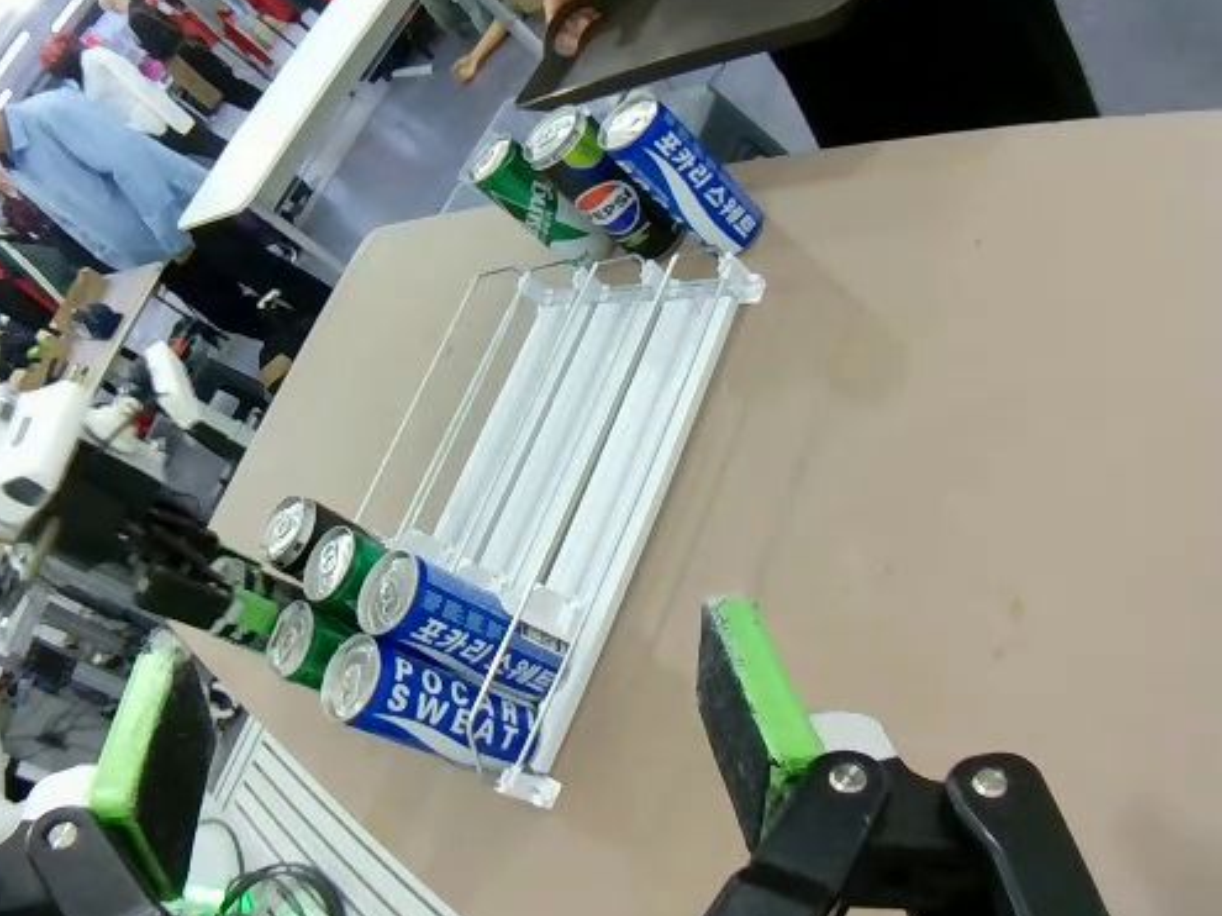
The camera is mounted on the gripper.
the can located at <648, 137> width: 0.049 m
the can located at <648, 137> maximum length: 0.136 m
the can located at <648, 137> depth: 0.579 m
